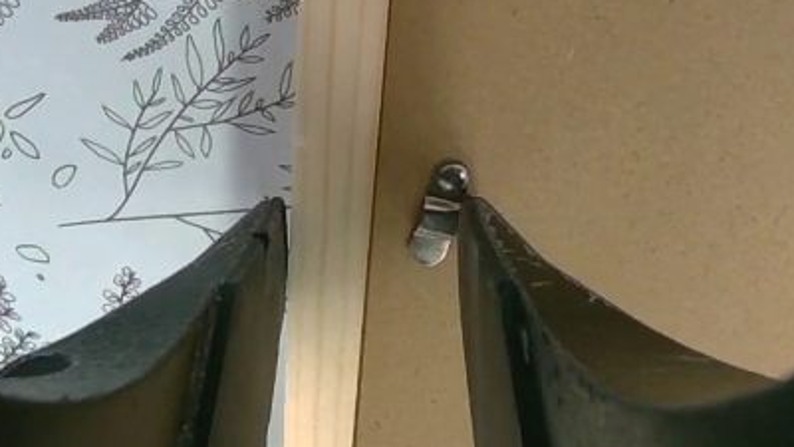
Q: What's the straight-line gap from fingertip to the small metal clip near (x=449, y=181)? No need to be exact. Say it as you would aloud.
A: two centimetres
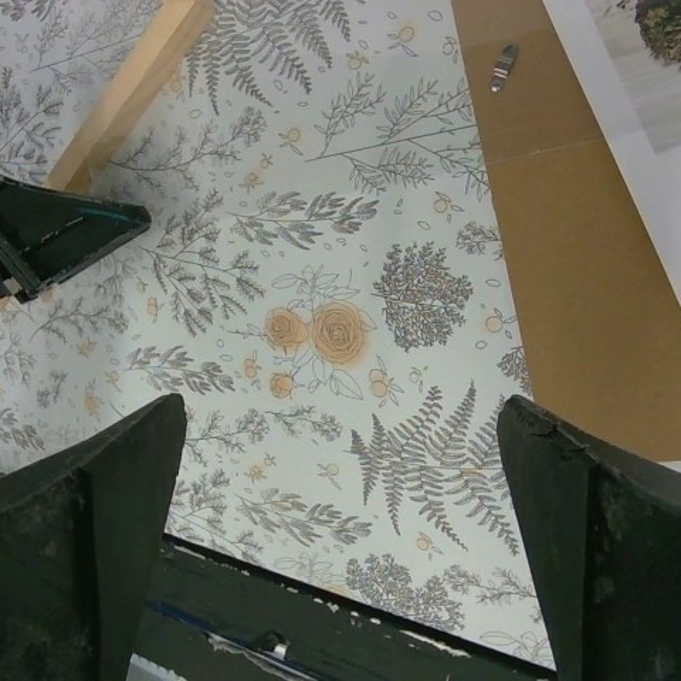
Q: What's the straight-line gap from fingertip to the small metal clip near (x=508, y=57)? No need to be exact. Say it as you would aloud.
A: twenty-three centimetres
